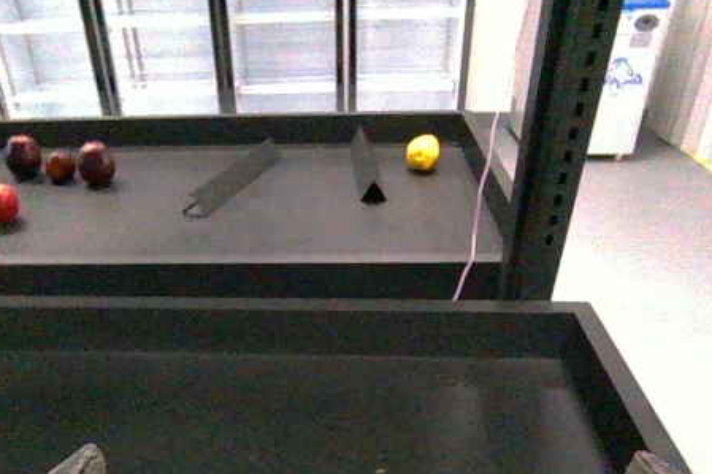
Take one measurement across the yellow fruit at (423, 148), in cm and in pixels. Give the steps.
Actual size ≈ 8.7 cm
Edges: (423, 133), (423, 173)
Apparent size = 173 - 133 = 40 px
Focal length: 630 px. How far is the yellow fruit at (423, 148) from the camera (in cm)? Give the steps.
Depth = focal length × actual size / apparent size = 630 × 8.7 / 40 = 137.0 cm
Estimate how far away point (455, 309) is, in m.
0.775
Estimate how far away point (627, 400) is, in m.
0.623
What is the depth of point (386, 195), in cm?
123.1
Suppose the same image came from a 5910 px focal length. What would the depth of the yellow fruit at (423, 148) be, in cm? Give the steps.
Depth = focal length × actual size / apparent size = 5910 × 8.7 / 40 = 1285.4 cm
